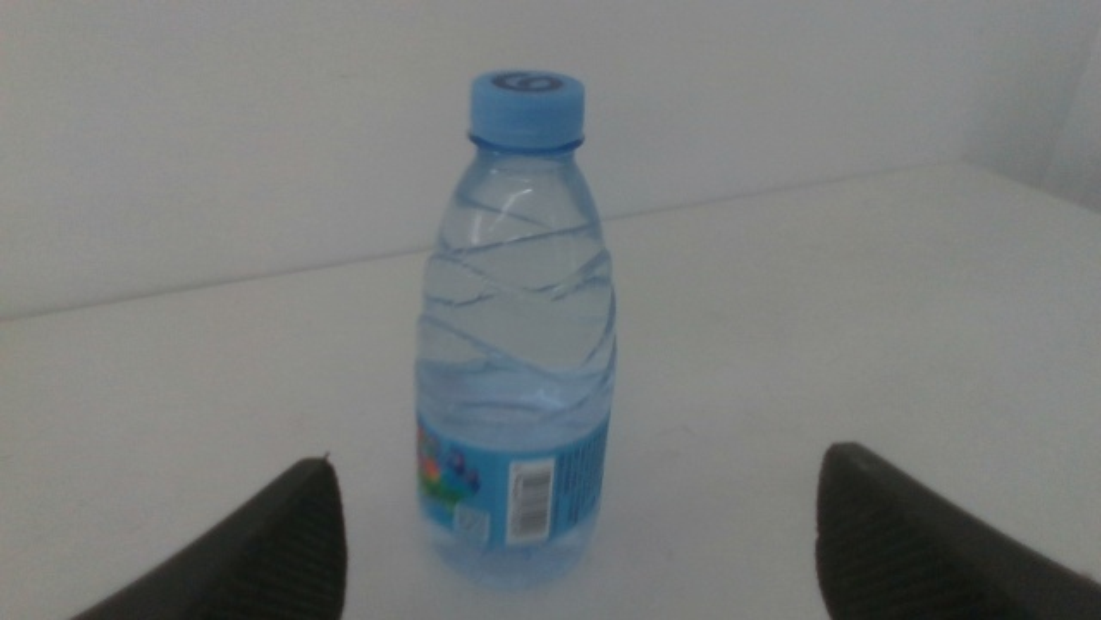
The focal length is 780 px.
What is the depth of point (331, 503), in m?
0.115
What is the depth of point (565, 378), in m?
0.239
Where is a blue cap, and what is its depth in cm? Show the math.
Position in the image: (525, 102)
Edges: (473, 108), (583, 113)
Apparent size = √((583 − 473)² + (113 − 108)²) = 110 px
Real size ≈ 3.0 cm
Depth = focal length × real size ÷ apparent size = 780 × 3.0 ÷ 110 = 21.3 cm
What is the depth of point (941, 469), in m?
0.319
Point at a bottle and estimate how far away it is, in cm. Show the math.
Position in the image: (518, 446)
Edges: (500, 586), (535, 72)
Apparent size = √((535 − 500)² + (586 − 72)²) = 515 px
Real size ≈ 16.7 cm
Depth = focal length × real size ÷ apparent size = 780 × 16.7 ÷ 515 = 25.3 cm
